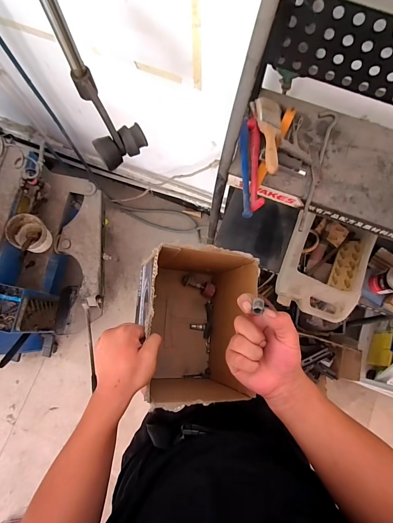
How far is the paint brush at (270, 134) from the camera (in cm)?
55.6
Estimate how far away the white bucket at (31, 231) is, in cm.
106.1
